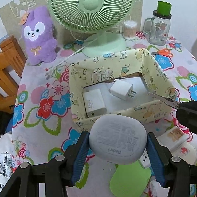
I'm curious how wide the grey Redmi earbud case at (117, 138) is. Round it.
about 5 centimeters
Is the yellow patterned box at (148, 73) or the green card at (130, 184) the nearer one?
the green card
